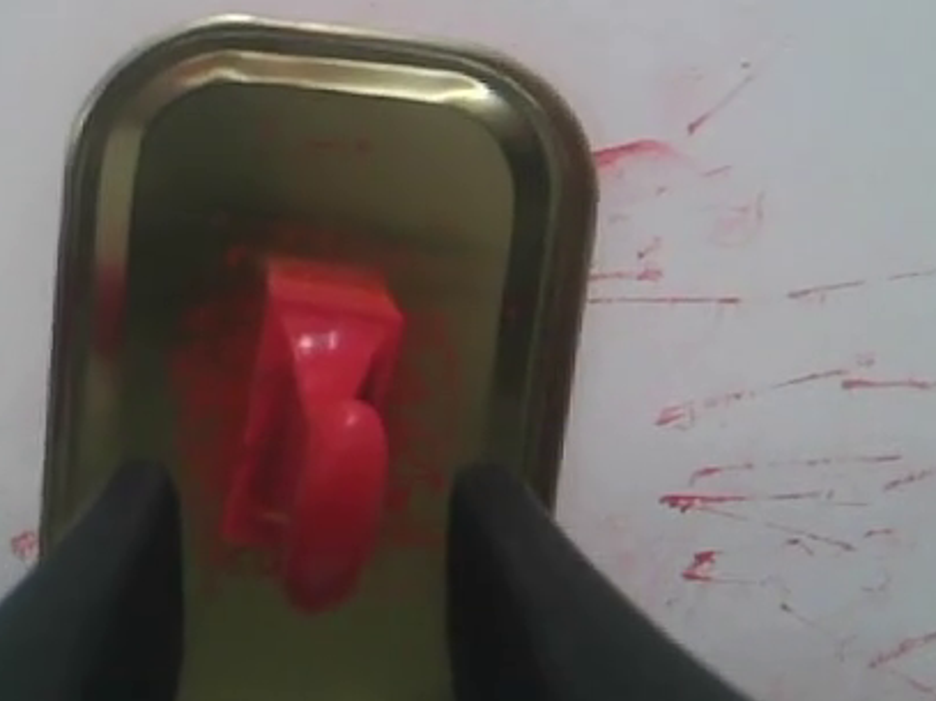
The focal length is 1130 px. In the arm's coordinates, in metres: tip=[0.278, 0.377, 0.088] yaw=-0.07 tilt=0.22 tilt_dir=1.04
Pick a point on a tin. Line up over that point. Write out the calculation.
Tin: pixel (247, 143)
Where the gripper would land: (302, 538)
Gap right in the picture ≈ -0.004 m
Gap up in the picture ≈ 0.049 m
Picture right, in the arm's axes = (cos(yaw), sin(yaw)) = (cos(-0.07), sin(-0.07)) = (0.998, -0.070)
Picture up, in the arm's axes = (-sin(yaw), cos(yaw)) = (0.070, 0.998)
Move = gap right × picture right + gap up × picture up = -0.004 × (0.998, -0.070) + 0.049 × (0.070, 0.998) = (-0.001, 0.049) m
New position = tip + move = (0.278, 0.377) + (-0.001, 0.049) = (0.277, 0.426) m
Length of the move = √((-0.001)² + 0.049²) = 0.049 m
Lined up before moving (within 0.02 m)? 0.049 ≥ 0.02, so no
